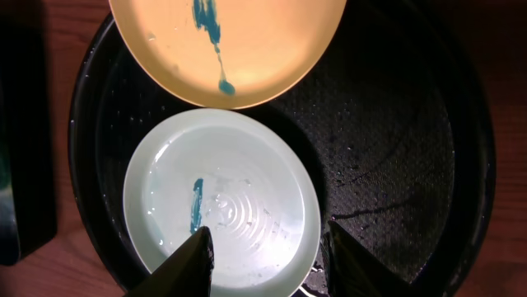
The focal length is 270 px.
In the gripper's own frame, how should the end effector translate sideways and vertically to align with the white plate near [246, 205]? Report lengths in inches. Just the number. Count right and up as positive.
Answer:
[-0.5, -2.9]
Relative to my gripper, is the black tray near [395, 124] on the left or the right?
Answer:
right
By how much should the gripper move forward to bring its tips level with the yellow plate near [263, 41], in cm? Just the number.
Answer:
15.2
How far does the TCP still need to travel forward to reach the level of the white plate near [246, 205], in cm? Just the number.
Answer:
12.3
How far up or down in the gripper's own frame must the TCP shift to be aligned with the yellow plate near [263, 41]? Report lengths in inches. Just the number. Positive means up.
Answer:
2.3
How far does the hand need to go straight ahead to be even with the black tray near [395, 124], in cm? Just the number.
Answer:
11.8
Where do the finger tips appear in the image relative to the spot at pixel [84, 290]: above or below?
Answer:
above
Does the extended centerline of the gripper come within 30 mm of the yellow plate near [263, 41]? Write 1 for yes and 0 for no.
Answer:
0
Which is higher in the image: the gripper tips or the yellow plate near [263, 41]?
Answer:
the yellow plate near [263, 41]
